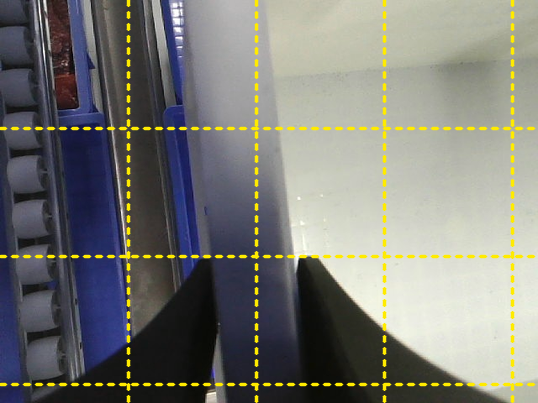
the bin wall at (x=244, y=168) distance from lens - 82 millimeters
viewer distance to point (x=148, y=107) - 333 millimeters
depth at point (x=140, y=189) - 319 millimeters
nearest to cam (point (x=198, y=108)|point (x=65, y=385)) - point (x=65, y=385)
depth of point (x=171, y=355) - 71 millimeters
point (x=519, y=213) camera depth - 317 millimeters
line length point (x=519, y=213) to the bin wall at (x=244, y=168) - 310 millimeters
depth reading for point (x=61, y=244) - 336 millimeters
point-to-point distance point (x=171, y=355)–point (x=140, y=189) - 261 millimeters
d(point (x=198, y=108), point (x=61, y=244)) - 296 millimeters
